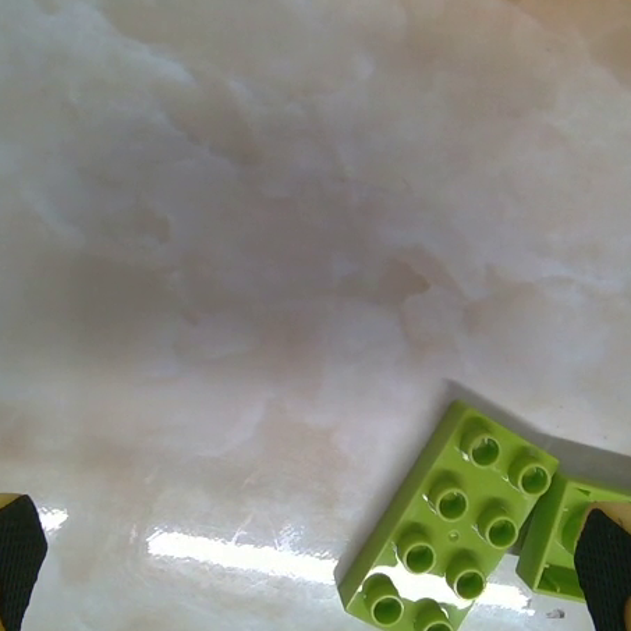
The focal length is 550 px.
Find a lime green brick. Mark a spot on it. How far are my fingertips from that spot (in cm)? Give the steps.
Where the fingertips would meet: pixel (307, 526), depth ≈ 9.4 cm
Lime green brick: pixel (468, 495), depth ≈ 14.5 cm
Ahead = object depth - fingertip depth = 14.5 - 9.4 = 5.1 cm
Right of the fingertips ≈ 4.3 cm
Down from the fingertips ≈ 1.0 cm
Distance = sqrt(ahead^2 + right^2 + down^2) = sqrt(5.1^2 + 4.3^2 + 1.0^2) = 6.7 cm
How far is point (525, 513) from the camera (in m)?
0.146
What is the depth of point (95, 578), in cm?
14.4
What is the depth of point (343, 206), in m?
0.142
